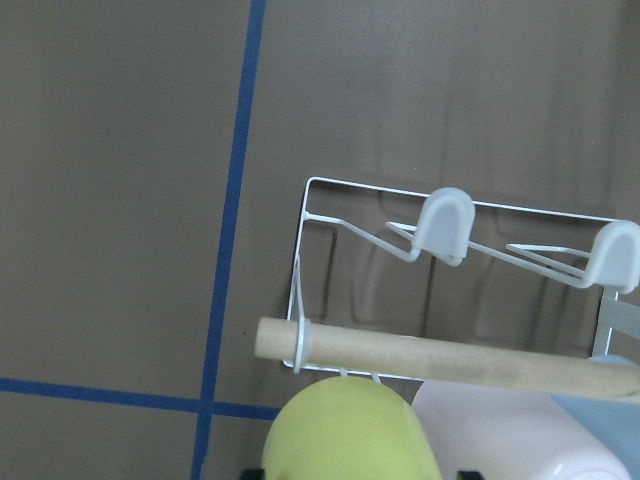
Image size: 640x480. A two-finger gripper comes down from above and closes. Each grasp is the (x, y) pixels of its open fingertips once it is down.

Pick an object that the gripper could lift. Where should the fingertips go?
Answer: [[280, 236], [317, 243]]

